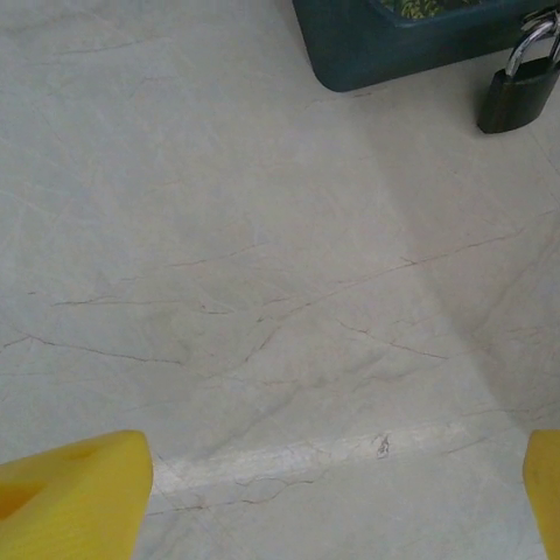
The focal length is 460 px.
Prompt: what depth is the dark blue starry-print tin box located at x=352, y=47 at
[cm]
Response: 15.8 cm

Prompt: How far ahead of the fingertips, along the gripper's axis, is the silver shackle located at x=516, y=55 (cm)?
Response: 13.5 cm

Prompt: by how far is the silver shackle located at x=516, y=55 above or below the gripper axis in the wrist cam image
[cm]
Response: 7.4 cm up

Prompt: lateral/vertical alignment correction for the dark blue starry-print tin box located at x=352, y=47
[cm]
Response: 0.6 cm right, 7.6 cm up

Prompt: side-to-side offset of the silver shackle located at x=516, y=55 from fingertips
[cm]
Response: 7.3 cm right

